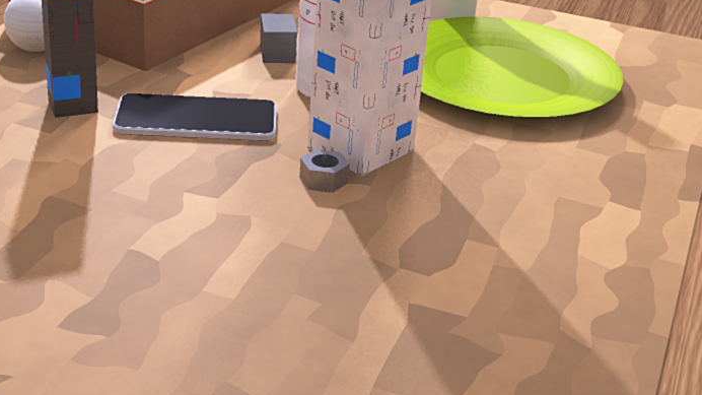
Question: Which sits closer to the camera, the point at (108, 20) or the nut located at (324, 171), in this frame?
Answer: The nut located at (324, 171).

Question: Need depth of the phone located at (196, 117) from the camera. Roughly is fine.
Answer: 1.13 metres.

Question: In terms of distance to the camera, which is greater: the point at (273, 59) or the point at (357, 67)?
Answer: The point at (273, 59).

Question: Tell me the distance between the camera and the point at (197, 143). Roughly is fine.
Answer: 1.10 metres.

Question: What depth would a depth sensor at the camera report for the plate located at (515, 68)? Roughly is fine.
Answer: 1.29 metres.

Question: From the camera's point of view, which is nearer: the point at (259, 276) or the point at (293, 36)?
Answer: The point at (259, 276).

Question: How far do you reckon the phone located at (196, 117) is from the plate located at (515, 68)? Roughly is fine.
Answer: 0.37 metres.

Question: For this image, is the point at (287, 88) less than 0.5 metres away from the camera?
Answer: No.

